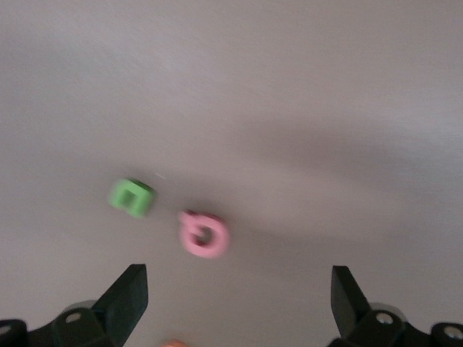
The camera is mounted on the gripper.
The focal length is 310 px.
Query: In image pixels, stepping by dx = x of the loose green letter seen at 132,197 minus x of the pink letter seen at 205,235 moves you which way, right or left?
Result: left
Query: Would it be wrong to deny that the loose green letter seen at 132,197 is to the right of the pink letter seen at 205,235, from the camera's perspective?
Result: no
